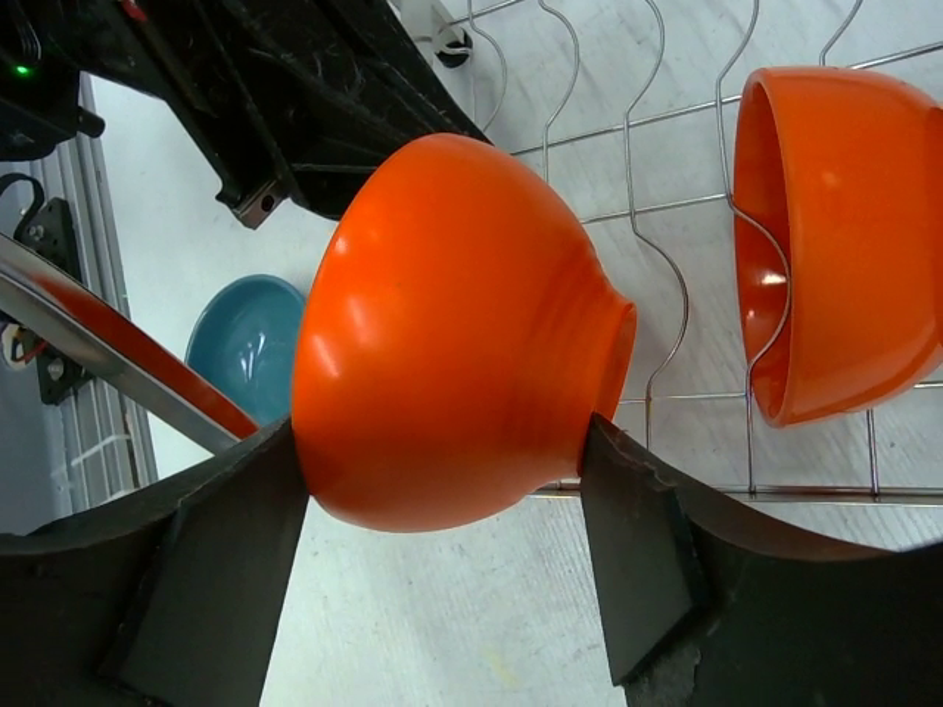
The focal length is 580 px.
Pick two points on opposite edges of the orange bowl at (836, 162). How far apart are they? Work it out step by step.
Physical span ~ 9.2 cm
Edge pixels: (838, 69), (838, 413)
Span in pixels = 413 - 69 = 344 px
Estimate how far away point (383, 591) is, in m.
0.338
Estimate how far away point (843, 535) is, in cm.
23.9
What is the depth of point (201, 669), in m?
0.087
